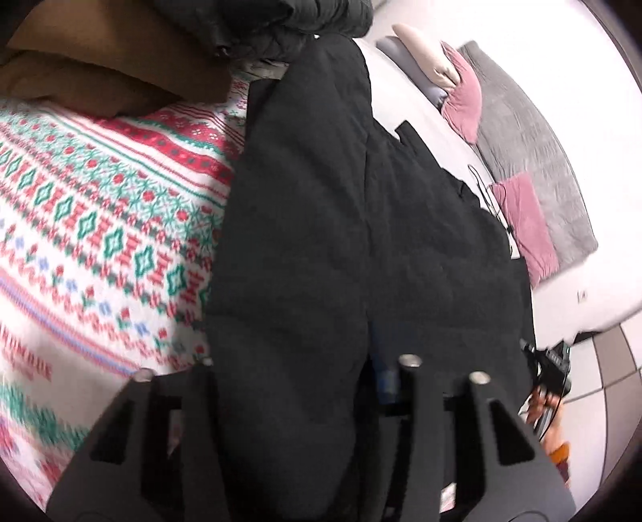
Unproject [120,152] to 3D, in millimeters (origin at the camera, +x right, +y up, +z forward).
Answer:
(-111, 58, 97)

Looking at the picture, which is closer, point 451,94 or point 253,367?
point 253,367

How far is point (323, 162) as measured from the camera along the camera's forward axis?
13.0 centimetres

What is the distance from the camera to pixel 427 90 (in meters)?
1.010

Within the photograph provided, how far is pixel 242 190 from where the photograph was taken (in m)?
0.108

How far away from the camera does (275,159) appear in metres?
0.115

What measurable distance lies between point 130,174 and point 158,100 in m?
0.068

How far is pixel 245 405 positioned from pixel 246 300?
3.9 cm

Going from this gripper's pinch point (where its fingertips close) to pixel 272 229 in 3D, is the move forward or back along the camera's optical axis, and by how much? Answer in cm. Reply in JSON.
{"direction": "back", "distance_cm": 2.7}

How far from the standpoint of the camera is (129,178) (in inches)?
3.83

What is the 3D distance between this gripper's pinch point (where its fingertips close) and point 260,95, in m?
0.150

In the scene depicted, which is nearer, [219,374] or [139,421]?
[139,421]

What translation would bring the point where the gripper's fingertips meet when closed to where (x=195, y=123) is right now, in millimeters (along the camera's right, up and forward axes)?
(-82, 125, 6)

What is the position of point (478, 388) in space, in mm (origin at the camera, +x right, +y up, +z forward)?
(56, -45, 60)

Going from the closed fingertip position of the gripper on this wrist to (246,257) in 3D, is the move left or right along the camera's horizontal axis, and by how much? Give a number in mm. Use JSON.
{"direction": "left", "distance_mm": 28}

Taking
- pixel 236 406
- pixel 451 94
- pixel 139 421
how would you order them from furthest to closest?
pixel 451 94
pixel 236 406
pixel 139 421

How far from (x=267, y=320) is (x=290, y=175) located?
0.069 meters

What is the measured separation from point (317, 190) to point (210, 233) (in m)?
0.060

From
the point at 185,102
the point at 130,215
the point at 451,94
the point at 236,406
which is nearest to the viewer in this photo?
the point at 236,406

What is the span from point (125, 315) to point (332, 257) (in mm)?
99

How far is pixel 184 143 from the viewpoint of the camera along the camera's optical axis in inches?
4.96

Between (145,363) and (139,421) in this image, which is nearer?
(139,421)

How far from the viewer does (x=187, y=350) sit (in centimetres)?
9.1

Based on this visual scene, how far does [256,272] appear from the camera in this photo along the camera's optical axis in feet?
0.311

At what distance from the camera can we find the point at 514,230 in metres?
1.020

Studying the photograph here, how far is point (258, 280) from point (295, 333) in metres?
0.025

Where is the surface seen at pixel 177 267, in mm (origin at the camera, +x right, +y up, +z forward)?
(-64, -6, 102)
